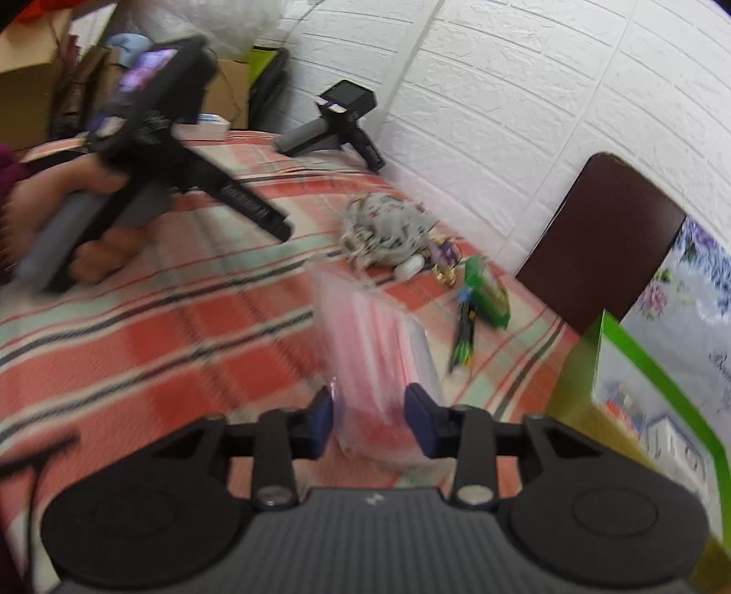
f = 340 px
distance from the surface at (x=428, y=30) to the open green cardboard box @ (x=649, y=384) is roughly 65.6 centimetres
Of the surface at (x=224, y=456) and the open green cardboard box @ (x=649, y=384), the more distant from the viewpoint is the open green cardboard box @ (x=649, y=384).
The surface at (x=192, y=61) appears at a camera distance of 13.0 centimetres.
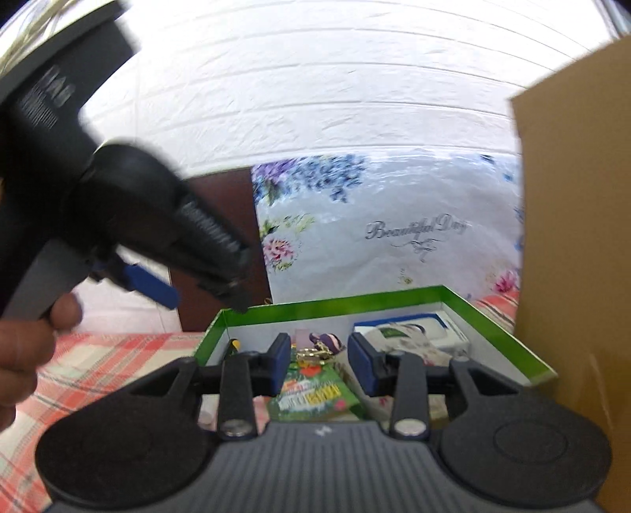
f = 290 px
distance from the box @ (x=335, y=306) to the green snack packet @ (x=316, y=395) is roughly 15.6 centimetres
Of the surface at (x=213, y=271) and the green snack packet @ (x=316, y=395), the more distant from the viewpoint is the green snack packet @ (x=316, y=395).
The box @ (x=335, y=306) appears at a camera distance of 33.4 centimetres.
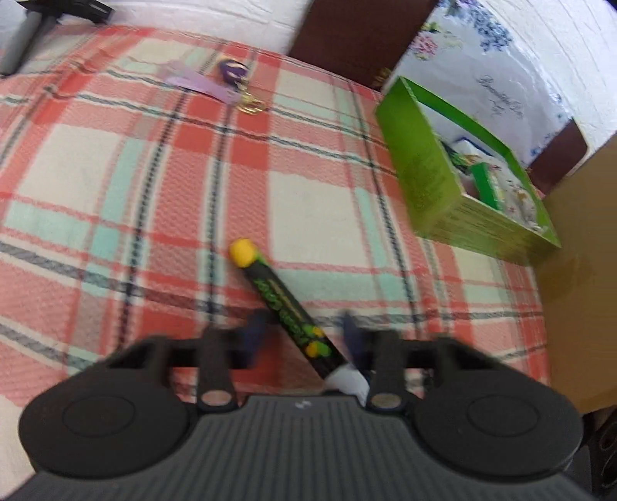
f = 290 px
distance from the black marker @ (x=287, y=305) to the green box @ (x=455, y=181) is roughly 17.0 centimetres
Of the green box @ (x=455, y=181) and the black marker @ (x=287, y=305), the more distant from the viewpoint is the green box.
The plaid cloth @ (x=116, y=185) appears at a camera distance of 16.2 centimetres.
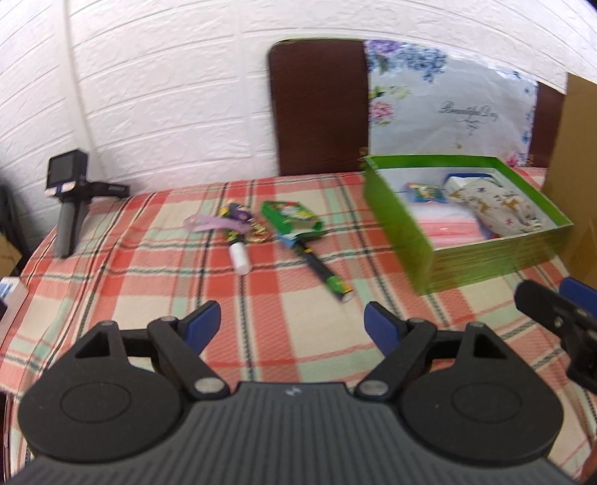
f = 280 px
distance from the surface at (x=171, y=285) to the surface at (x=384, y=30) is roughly 51.6 centimetres
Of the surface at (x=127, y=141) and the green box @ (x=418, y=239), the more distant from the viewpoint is the surface at (x=127, y=141).
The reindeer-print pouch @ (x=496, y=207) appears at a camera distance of 28.1 centimetres.
